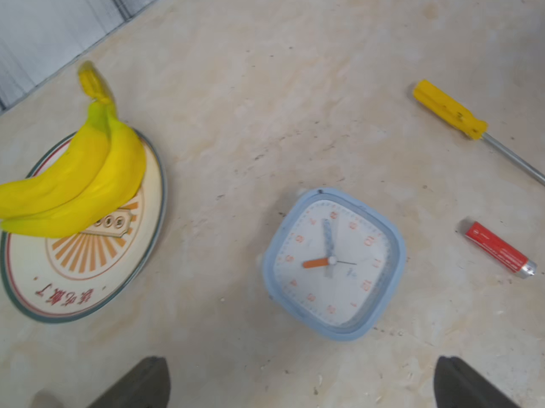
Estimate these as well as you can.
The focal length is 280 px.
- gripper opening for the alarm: 9.2cm
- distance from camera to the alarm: 20.9cm
